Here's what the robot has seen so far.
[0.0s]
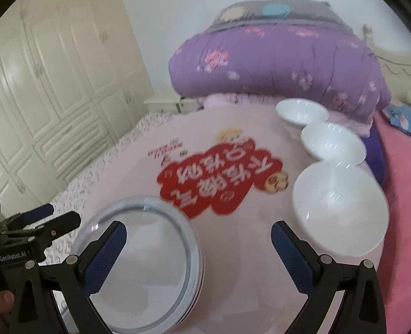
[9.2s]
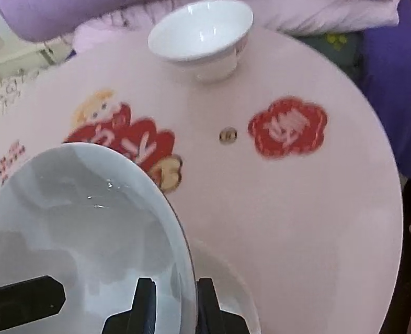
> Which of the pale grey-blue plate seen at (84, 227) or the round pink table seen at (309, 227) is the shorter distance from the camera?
The pale grey-blue plate, it seems.
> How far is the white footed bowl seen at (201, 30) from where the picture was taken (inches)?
Its depth is about 13 in.
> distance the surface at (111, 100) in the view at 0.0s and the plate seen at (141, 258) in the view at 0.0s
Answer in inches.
That's roughly 67 in.
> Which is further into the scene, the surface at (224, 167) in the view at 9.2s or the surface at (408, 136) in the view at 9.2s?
Looks like the surface at (408, 136) in the view at 9.2s.
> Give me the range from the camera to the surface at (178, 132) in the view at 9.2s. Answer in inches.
Roughly 12 in from the viewpoint.
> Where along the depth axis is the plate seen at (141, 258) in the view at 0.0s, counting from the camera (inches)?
Maybe 7 in.
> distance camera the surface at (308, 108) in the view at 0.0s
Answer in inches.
Roughly 12 in.
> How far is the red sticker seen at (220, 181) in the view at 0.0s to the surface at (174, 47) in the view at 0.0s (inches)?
About 59 in, straight-line.
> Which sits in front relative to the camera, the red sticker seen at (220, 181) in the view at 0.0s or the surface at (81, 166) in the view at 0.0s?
The red sticker seen at (220, 181) in the view at 0.0s is nearer the lens.
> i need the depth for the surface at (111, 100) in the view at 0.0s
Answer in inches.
Estimated at 57 in.
